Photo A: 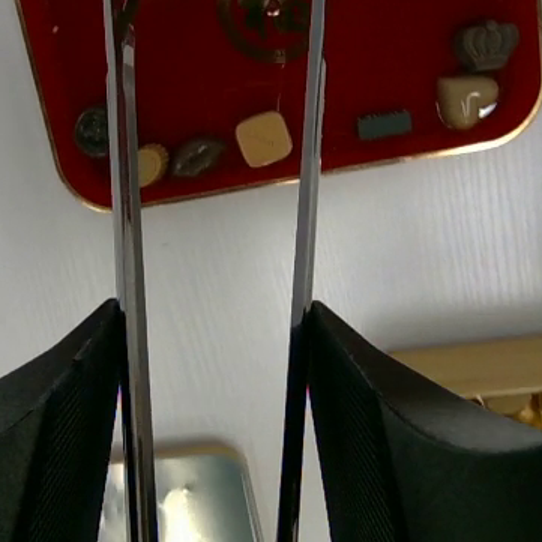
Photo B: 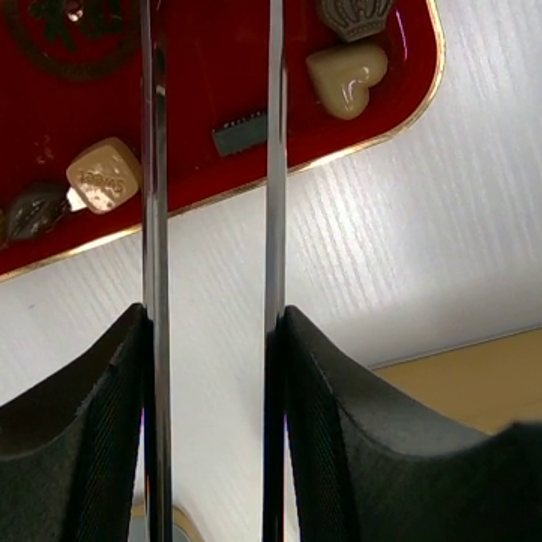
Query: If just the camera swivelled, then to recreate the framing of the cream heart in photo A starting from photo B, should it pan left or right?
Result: left
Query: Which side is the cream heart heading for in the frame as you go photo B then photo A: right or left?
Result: right
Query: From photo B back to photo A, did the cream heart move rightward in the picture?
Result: yes
